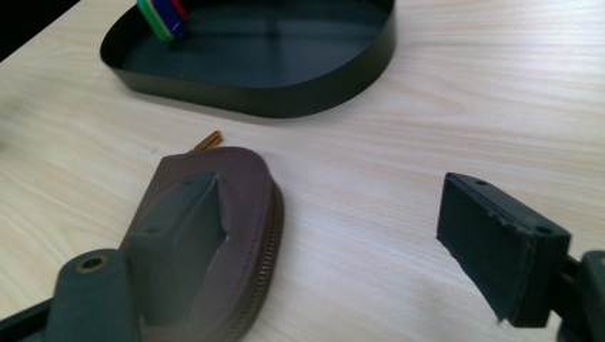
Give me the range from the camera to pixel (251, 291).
Roughly 5.4 in

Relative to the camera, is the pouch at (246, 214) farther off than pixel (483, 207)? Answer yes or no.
Yes

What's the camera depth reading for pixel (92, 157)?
Roughly 10.2 in

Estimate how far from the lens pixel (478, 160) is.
Roughly 6.6 in

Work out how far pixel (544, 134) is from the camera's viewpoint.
Roughly 6.5 in

